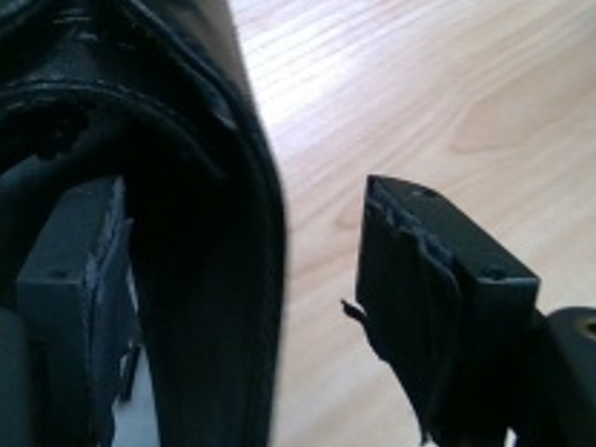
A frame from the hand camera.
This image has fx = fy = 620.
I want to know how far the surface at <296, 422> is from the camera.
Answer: ~19.6 cm
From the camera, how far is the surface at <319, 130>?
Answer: ~22.9 cm
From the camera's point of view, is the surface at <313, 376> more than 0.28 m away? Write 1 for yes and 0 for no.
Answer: 0
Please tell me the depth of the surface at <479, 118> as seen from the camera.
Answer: ~26.0 cm
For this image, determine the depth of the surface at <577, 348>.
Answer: ~7.3 cm
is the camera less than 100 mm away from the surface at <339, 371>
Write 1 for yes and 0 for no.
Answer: 0
